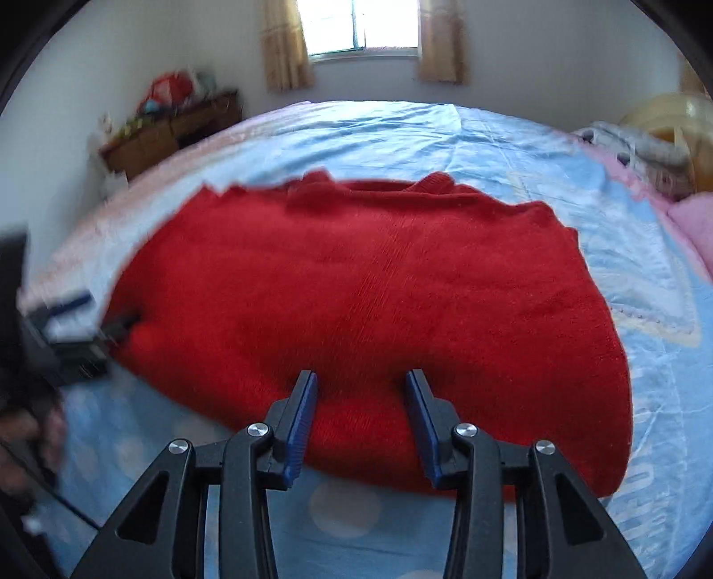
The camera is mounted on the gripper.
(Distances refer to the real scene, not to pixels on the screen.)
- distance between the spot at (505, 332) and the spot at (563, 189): 0.34m
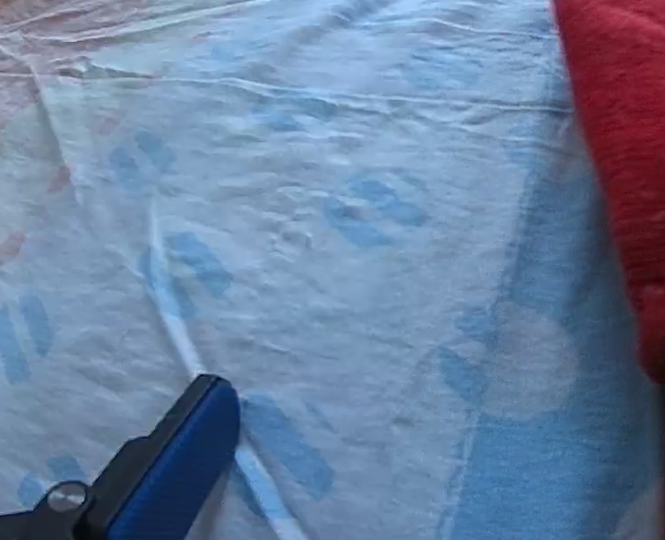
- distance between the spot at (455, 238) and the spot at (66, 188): 0.13m
